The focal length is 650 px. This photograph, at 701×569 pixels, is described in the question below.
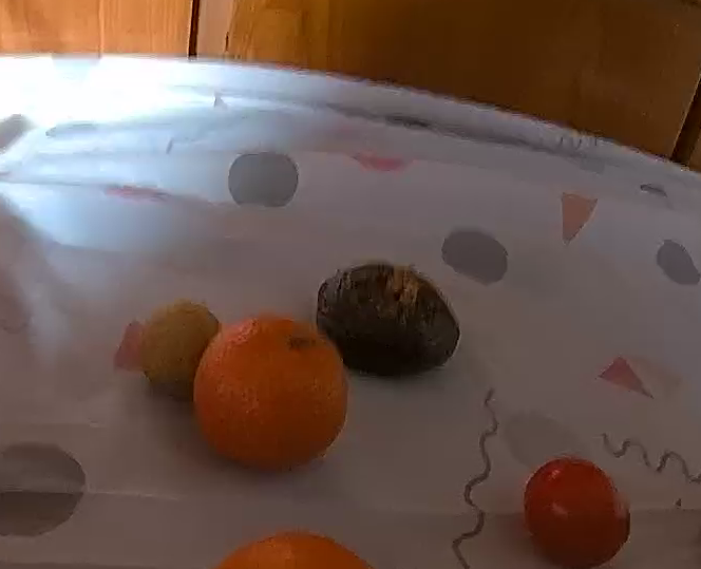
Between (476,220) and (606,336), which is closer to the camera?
(606,336)

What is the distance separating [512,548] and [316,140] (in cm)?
26.4

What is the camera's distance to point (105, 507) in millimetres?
136

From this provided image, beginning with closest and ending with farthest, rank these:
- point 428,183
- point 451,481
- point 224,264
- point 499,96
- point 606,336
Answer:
point 451,481, point 224,264, point 606,336, point 428,183, point 499,96

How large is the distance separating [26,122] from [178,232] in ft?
0.577

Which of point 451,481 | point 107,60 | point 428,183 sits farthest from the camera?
point 107,60

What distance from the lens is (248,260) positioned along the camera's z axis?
248 millimetres

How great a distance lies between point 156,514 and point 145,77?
31.6cm

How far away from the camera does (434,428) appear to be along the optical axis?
0.630 feet

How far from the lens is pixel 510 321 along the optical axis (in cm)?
25.9

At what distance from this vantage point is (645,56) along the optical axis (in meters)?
0.455

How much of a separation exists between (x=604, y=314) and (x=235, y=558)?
0.759ft

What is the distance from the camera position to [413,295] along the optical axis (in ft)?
0.686

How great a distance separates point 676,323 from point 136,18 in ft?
1.200

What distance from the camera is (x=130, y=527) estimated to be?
133 mm

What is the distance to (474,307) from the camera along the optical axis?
0.262 meters

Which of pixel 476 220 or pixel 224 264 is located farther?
pixel 476 220

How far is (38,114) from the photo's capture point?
356mm

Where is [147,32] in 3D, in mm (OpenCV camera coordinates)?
(-127, -175, 396)

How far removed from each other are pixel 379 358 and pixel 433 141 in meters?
0.235

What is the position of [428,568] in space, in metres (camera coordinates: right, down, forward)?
(0.020, 0.067, 0.144)

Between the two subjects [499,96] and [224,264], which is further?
[499,96]

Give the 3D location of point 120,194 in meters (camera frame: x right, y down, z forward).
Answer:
(-0.093, -0.040, 0.257)
